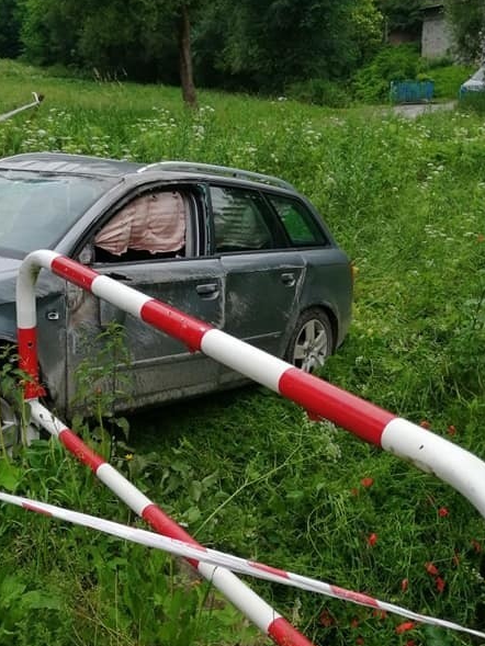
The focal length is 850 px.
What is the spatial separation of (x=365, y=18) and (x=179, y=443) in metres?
57.0

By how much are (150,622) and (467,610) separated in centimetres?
183

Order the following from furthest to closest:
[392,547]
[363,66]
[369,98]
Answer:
1. [363,66]
2. [369,98]
3. [392,547]

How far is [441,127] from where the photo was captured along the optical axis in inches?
591

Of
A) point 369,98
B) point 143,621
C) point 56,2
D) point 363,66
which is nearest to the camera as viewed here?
point 143,621

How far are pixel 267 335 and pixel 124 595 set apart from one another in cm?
289

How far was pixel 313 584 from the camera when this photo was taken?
1863 mm

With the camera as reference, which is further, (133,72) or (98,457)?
(133,72)

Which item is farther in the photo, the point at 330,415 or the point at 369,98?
the point at 369,98

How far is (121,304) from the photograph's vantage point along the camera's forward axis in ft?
8.14

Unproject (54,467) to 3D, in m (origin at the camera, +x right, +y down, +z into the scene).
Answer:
(-0.73, 0.56, 3.28)

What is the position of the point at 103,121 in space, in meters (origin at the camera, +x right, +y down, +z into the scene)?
(-2.15, -3.13, 13.08)

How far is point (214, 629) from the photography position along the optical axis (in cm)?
264

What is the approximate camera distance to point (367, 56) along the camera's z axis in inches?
2294

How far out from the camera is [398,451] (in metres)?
1.55

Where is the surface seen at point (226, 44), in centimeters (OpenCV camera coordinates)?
(-91, -1582, 4813)

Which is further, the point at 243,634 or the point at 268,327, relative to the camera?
the point at 268,327

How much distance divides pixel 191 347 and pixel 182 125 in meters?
10.6

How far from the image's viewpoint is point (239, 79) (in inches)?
1956

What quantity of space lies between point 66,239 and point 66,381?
0.72 meters

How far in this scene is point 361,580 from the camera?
3899mm

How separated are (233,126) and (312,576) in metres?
10.4

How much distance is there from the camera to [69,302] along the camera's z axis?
3.98m
